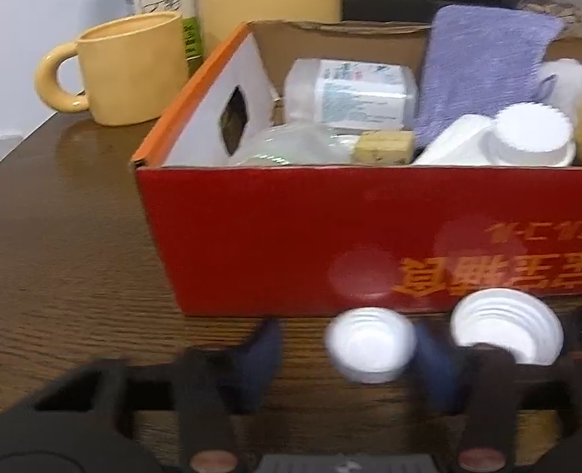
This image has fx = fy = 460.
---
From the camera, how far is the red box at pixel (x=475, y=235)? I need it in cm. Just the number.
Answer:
14.6
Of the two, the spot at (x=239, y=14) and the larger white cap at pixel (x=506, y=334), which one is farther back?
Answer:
spot at (x=239, y=14)
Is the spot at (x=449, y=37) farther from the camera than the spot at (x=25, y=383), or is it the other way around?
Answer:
spot at (x=449, y=37)
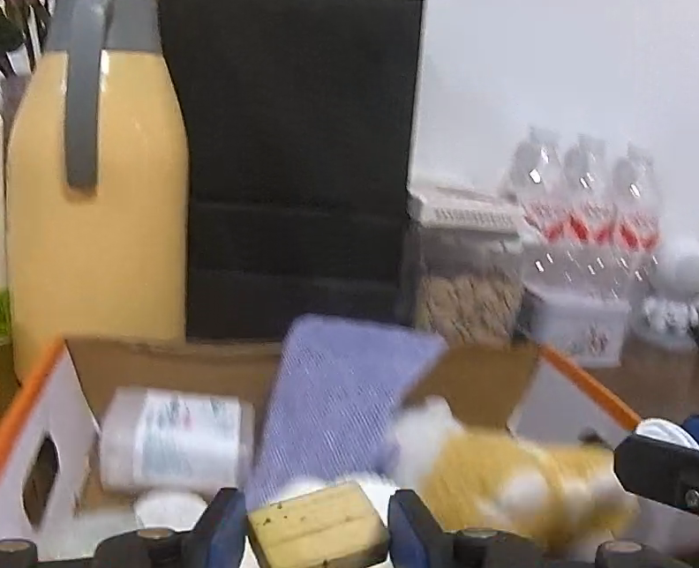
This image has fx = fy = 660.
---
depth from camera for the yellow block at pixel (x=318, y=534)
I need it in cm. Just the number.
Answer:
13.2
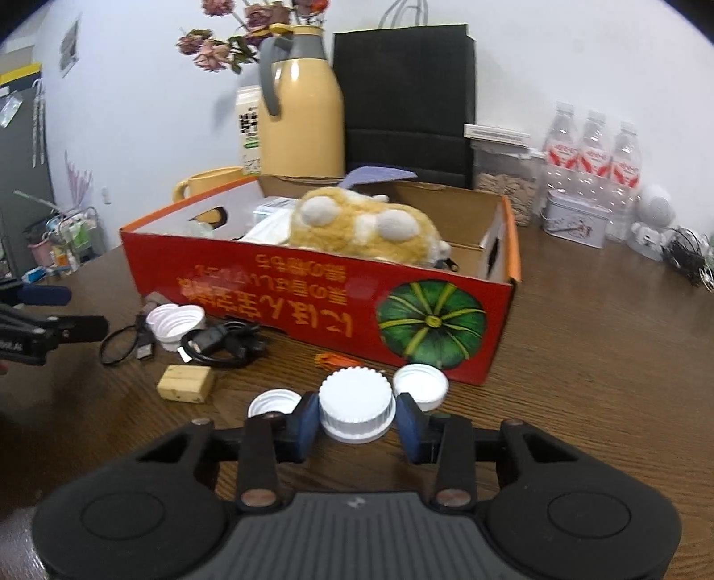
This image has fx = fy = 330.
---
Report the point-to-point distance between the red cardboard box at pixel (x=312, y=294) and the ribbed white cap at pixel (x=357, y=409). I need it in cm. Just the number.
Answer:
8.4
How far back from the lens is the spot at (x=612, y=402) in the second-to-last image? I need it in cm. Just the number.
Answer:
36.3
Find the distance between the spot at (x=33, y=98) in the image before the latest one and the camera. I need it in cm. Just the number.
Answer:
41.1
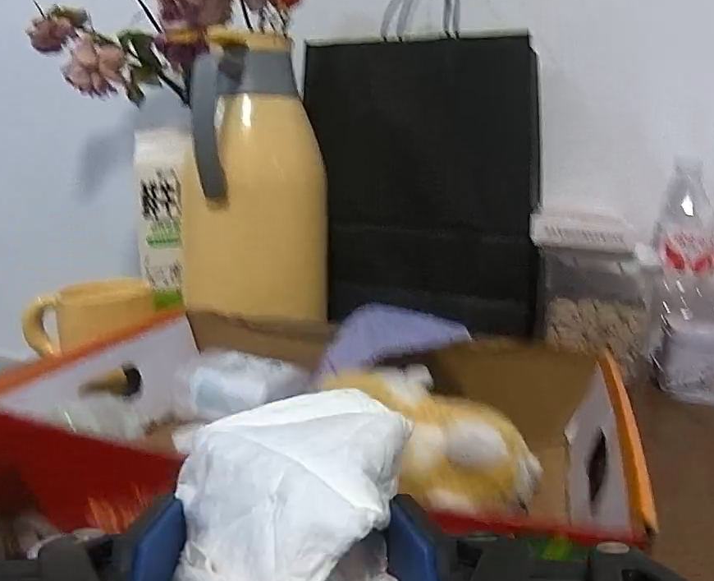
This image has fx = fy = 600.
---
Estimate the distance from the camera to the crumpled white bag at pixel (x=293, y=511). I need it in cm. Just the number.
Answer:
11.4
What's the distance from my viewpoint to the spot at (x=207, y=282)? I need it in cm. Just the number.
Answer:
53.4
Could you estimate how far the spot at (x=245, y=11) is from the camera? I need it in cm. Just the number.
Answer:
57.9
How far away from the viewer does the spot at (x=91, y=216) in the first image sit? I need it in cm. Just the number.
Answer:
25.4
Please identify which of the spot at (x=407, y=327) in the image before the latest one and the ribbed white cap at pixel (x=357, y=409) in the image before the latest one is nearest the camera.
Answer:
ribbed white cap at pixel (x=357, y=409) in the image before the latest one
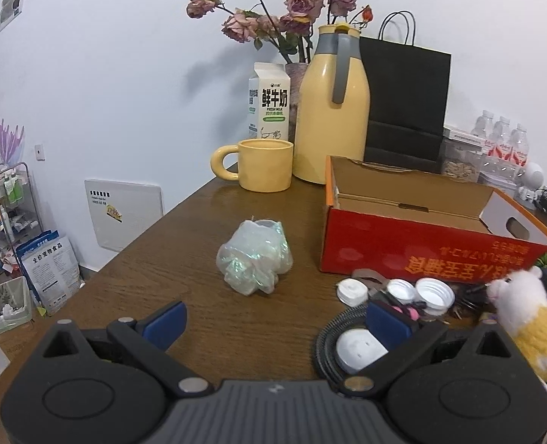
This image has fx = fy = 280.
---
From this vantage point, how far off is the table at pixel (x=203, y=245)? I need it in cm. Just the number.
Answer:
31.8
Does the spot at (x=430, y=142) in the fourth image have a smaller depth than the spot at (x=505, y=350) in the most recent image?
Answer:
No
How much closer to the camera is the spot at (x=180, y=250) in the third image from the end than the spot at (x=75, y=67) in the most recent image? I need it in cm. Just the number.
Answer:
58.4
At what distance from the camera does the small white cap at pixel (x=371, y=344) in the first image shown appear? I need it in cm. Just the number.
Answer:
15.4
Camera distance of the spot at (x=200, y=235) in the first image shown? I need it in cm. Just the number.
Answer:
15.4
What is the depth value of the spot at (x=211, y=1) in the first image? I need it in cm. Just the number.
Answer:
36.9
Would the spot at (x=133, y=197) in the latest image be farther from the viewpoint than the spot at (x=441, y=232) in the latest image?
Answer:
Yes
